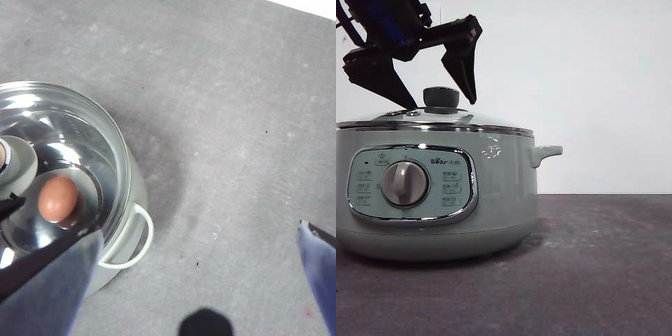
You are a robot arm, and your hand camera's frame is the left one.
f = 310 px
What distance separates the egg near 57,198 from the camera? I need it in inches. A rough figure will do. Leave out the unit. -> 15
which way to nudge the arm for the egg near 57,198, left or right -> left
